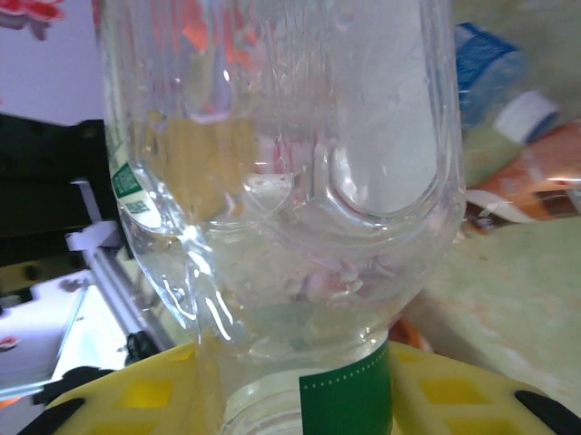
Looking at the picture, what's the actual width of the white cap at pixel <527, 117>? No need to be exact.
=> 3 cm
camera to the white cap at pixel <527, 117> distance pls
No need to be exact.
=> 22 cm
